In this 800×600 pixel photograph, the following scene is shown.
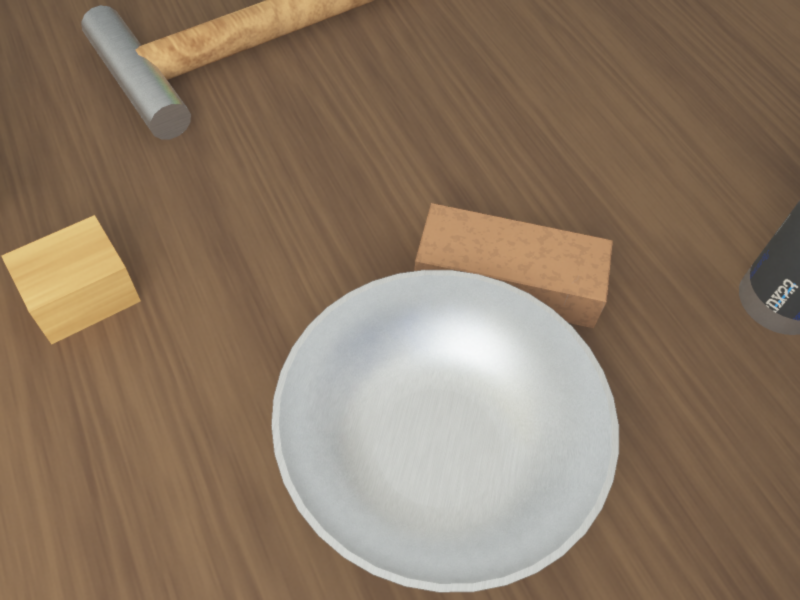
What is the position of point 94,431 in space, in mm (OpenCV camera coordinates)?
(-150, 64, 374)

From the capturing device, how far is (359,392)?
382 millimetres

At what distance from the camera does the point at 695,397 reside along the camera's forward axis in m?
0.397

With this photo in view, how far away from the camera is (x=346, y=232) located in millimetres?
447

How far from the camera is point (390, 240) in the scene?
445 millimetres

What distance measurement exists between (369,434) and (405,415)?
2.1 centimetres

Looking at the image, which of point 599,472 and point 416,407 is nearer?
point 599,472

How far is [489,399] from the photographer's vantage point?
0.387 metres

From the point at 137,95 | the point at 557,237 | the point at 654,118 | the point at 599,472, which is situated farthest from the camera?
the point at 654,118

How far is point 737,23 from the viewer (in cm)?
56.8

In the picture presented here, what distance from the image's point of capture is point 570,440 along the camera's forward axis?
36.0 centimetres

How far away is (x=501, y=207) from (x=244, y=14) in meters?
0.220

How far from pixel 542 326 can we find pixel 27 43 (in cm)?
40.6

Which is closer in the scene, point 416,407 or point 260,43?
point 416,407

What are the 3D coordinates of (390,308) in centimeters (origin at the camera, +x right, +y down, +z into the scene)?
(-0.5, 0.4, 38.5)

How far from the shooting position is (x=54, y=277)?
38.4 cm

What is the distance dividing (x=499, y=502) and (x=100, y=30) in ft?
1.277
